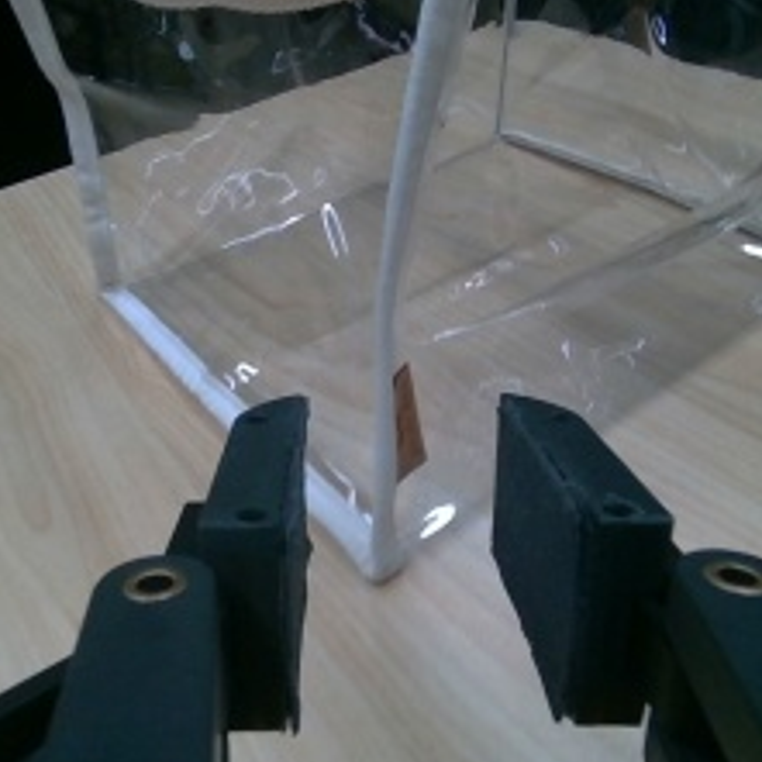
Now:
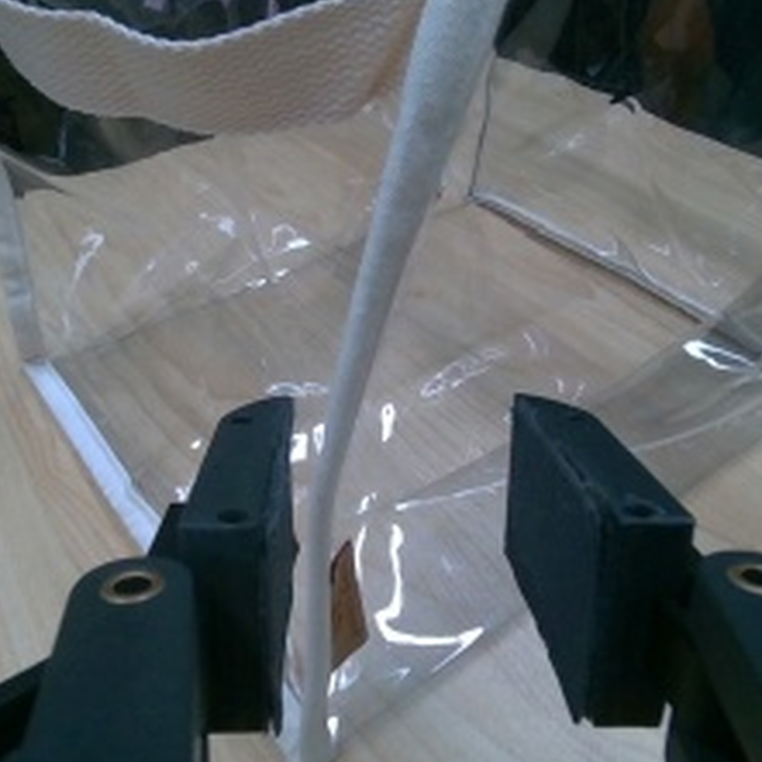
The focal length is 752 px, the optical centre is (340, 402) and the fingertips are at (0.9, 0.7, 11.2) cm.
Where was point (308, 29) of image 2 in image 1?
out of view
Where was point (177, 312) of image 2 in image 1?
[236, 241]
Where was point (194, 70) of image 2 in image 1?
out of view
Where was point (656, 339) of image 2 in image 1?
[675, 236]
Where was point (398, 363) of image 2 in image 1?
[436, 270]
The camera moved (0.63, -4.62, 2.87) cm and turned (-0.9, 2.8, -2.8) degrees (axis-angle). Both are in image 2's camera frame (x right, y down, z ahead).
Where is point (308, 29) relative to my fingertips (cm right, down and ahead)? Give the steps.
In image 1: out of view, so can't triangulate
Depth by eye ≈ 14.2 cm
Right of the camera = (x - centre x) × depth / focal length = (308 - 340) × 14.2 / 752 = -0.6 cm
Down from the camera = (y - centre y) × depth / focal length = (29 - 402) × 14.2 / 752 = -7.0 cm
Offset = (right, down, depth) - fingertips = (-0.6, -7.0, 14.2) - (0.9, 0.7, 11.2) = (-1.5, -7.7, 3.0) cm
If I closed now, would that point be between the fingertips? no
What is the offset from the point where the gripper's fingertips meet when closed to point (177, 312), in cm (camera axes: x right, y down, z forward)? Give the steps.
In image 1: (236, 241)
Lens distortion: small
Corrected for the turn = (236, 241) rotated by (0.9, -2.8, 2.8) degrees = (206, 221)
Parallax in y = 221 - 312 = -91 px
Pixels from centre = 221 - 402 = -181 px
Depth = (focal length × move down - pixels from centre × move ahead) / parallax = (752 × (-4.62) - (-181) × 2.87) / (-91) = (-3474.24 - (-519.47)) / (-91) = -2954.77 / (-91) = 32.5 cm
Right of the camera = (x - centre x) × depth / focal length = (177 - 340) × 32.5 / 752 = -7.0 cm
Down from the camera = (y - centre y) × depth / focal length = (312 - 402) × 32.5 / 752 = -3.9 cm
Offset = (right, down, depth) - fingertips = (-7.0, -3.9, 32.5) - (0.9, 0.7, 11.2) = (-7.9, -4.6, 21.3) cm
If I closed now, would that point be between the fingertips? no
